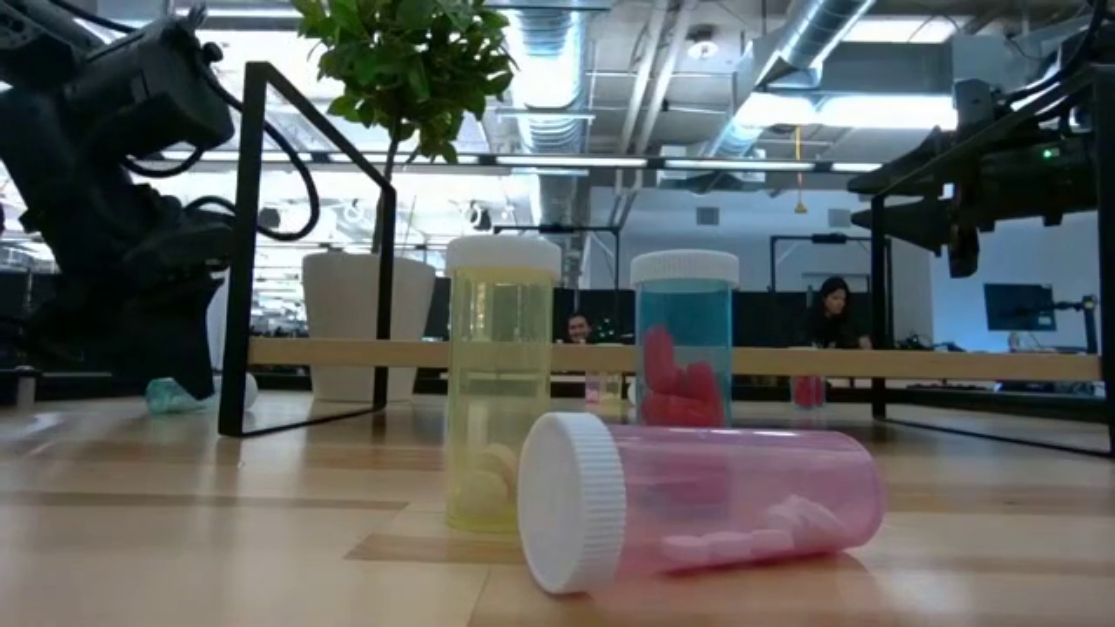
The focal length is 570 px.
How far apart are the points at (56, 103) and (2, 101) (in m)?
0.026
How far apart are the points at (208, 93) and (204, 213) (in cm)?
8.8
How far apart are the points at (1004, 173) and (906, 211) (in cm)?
8.5
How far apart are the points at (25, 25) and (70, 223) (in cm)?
11.4
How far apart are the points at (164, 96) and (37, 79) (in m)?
0.106
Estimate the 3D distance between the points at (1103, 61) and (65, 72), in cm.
70.2
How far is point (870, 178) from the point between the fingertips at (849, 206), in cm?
3.6
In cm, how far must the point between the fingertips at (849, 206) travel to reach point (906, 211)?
5.2
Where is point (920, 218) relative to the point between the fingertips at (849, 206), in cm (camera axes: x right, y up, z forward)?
5.8, -1.3, -1.0
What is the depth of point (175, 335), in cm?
36.0
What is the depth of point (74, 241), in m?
0.342
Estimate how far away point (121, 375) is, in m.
0.379
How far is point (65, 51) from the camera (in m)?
0.335
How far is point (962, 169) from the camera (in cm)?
42.0
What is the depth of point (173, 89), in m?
0.328
